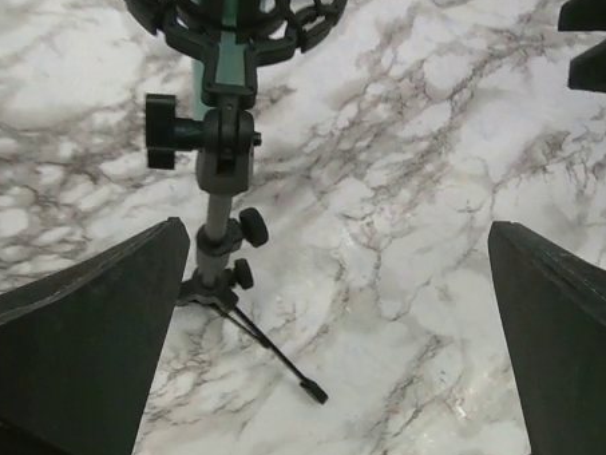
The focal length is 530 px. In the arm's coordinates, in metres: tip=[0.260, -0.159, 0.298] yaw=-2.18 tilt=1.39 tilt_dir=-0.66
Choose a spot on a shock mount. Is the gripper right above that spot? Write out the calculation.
Shock mount: pixel (224, 139)
Where the gripper would land: (253, 373)
Gap right in the image ≈ -0.036 m
Gap up in the image ≈ 0.034 m
Image right, in the arm's axes = (cos(yaw), sin(yaw)) = (cos(-2.18), sin(-2.18)) = (-0.572, -0.820)
Image up, in the arm's axes = (-sin(yaw), cos(yaw)) = (0.820, -0.572)
Move = gap right * image right + gap up * image up = -0.036 * (-0.572, -0.820) + 0.034 * (0.820, -0.572) = (0.048, 0.010) m
New position = tip + move = (0.260, -0.159) + (0.048, 0.010) = (0.308, -0.149) m
Length of the move = sqrt(0.048^2 + 0.010^2) = 0.049 m
Lined up (within 0.02 m)? 0.049 >= 0.02, so no
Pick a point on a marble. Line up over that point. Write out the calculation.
Marble: pixel (432, 123)
Where the gripper would land: (253, 373)
Gap right in the image ≈ 0.156 m
Gap up in the image ≈ 0.243 m
Image right, in the arm's axes = (cos(yaw), sin(yaw)) = (cos(-2.18), sin(-2.18)) = (-0.572, -0.820)
Image up, in the arm's axes = (-sin(yaw), cos(yaw)) = (0.820, -0.572)
Move = gap right * image right + gap up * image up = 0.156 * (-0.572, -0.820) + 0.243 * (0.820, -0.572) = (0.110, -0.267) m
New position = tip + move = (0.260, -0.159) + (0.110, -0.267) = (0.370, -0.426) m
Length of the move = sqrt(0.110^2 + (-0.267)^2) = 0.289 m
Already lined up (within 0.02 m)? 0.289 >= 0.02, so no
